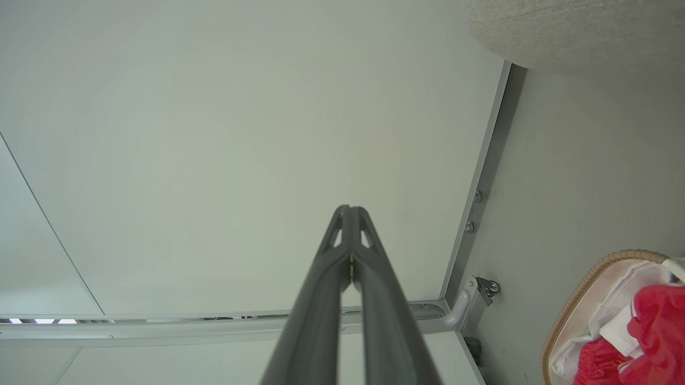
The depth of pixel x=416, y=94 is 60.1cm.
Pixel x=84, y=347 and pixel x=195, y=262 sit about 39.5cm from each other.
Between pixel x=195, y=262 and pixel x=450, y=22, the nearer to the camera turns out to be pixel x=450, y=22.
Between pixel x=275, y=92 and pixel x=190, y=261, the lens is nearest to pixel x=275, y=92.
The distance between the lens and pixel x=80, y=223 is 66.1cm.
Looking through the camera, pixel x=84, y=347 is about 70.5cm away.
